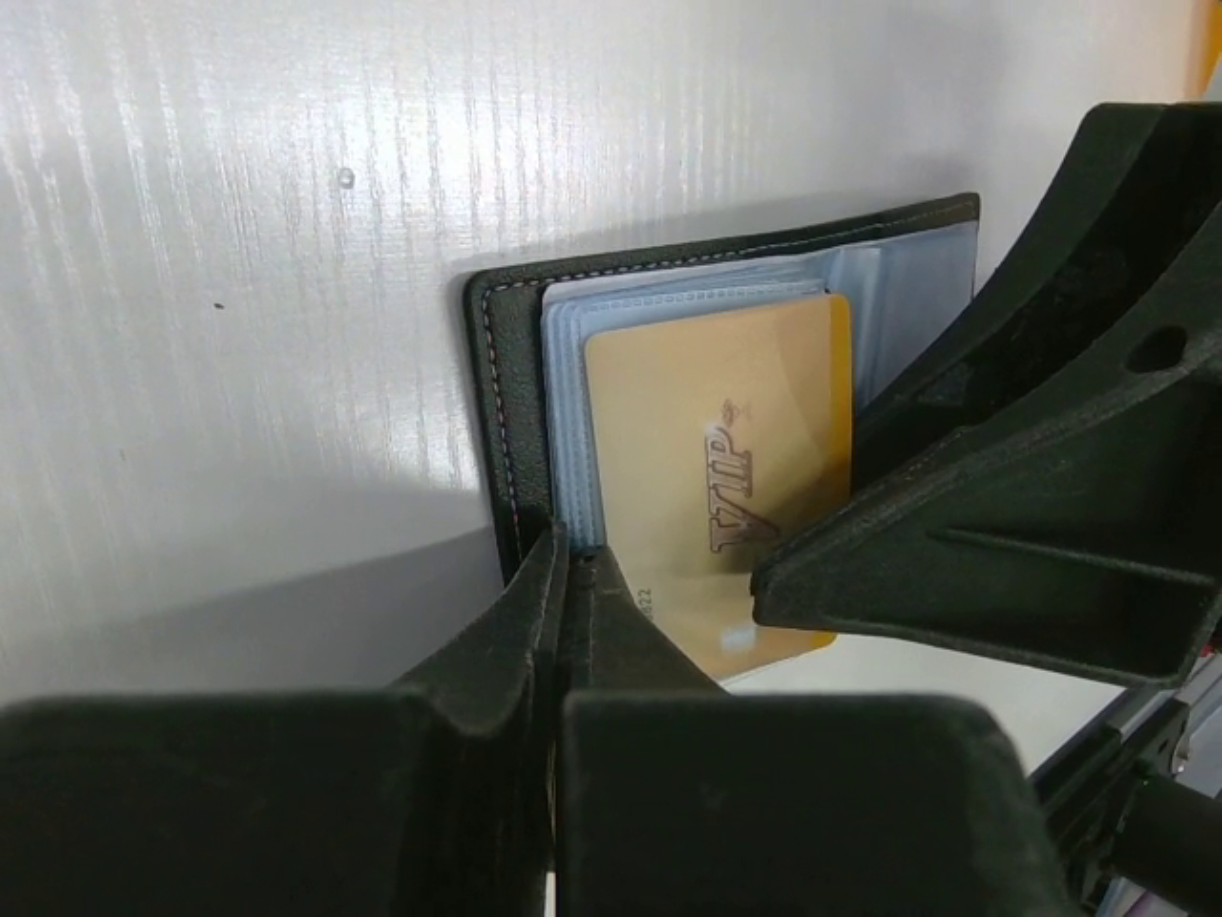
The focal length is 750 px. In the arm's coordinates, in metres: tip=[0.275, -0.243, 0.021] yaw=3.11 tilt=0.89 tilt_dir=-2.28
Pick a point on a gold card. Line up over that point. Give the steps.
Gold card: at (722, 411)
Where the gripper would land: (564, 552)
Error right in the picture: about 0.024 m
Error up in the picture: about 0.029 m
Picture right, in the arm's axes = (cos(yaw), sin(yaw)) = (cos(3.11), sin(3.11)) = (-1.000, 0.032)
Picture up, in the arm's axes = (-sin(yaw), cos(yaw)) = (-0.032, -1.000)
Move = error right * picture right + error up * picture up = 0.024 * (-1.000, 0.032) + 0.029 * (-0.032, -1.000) = (-0.025, -0.028) m
Target = tip + move = (0.275, -0.243) + (-0.025, -0.028) = (0.250, -0.271) m
Distance to move = sqrt((-0.025)^2 + (-0.028)^2) = 0.038 m
Lined up before moving (within 0.02 m)? 0.038 >= 0.02, so no
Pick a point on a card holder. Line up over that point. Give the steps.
Card holder: at (503, 300)
Where the gripper would land: (564, 552)
Error right in the picture: about -0.014 m
Error up in the picture: about 0.051 m
Picture right, in the arm's axes = (cos(yaw), sin(yaw)) = (cos(3.11), sin(3.11)) = (-1.000, 0.032)
Picture up, in the arm's axes = (-sin(yaw), cos(yaw)) = (-0.032, -1.000)
Move = error right * picture right + error up * picture up = -0.014 * (-1.000, 0.032) + 0.051 * (-0.032, -1.000) = (0.012, -0.051) m
Target = tip + move = (0.275, -0.243) + (0.012, -0.051) = (0.287, -0.294) m
Distance to move = sqrt(0.012^2 + (-0.051)^2) = 0.052 m
Lined up before moving (within 0.02 m)? 0.052 >= 0.02, so no
